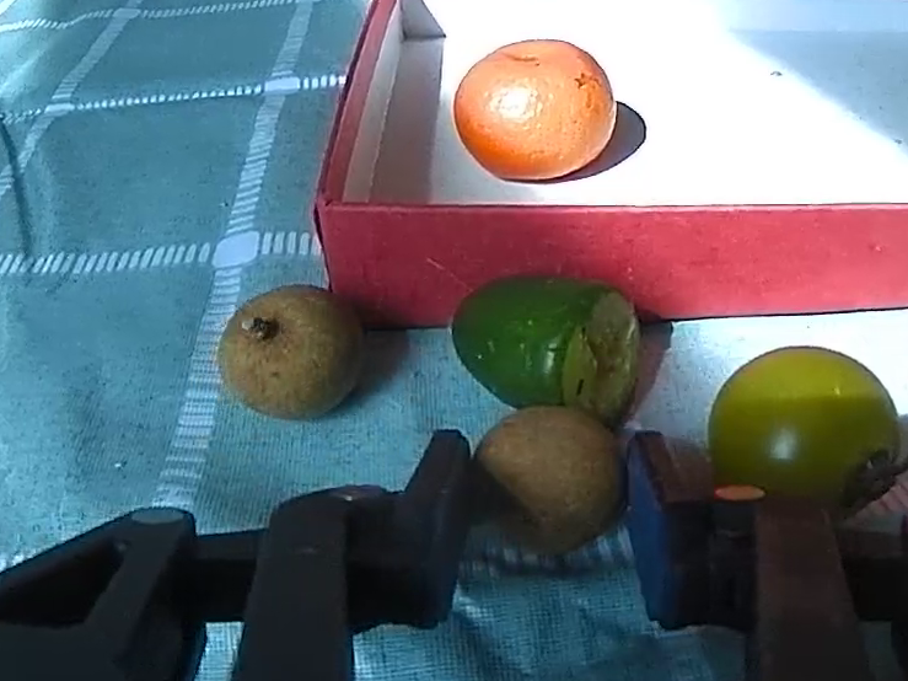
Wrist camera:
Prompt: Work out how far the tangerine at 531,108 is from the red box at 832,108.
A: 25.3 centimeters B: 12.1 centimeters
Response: B

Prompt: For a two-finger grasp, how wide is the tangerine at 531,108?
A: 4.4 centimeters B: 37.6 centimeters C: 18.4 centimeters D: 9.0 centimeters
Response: A

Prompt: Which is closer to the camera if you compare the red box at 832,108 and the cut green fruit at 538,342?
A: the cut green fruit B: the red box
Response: A

